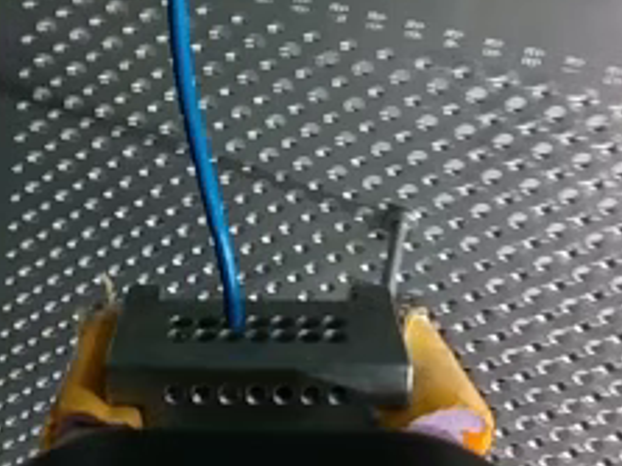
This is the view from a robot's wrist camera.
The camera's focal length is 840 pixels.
How far is the spot at (330, 249) from where the picture was taken? (Unit: inches)
~19.2 inches
Tell me the distance from the viewpoint to the spot at (37, 255). (Unit: inches)
~20.7 inches
Determine the distance from the spot at (416, 113) to the spot at (249, 177). (Unit: inches)
~4.0 inches
How far is the spot at (534, 322) from me, looking through this camera? (Unit: inches)
~19.1 inches
From where this photo was taken, how far away is the spot at (416, 113)? (Unit: inches)
~17.8 inches
Tell me the distance from the viewpoint to the spot at (581, 163). (Unit: inches)
~17.6 inches
Is the spot at (453, 185) less than 10 inches from the camera?
no
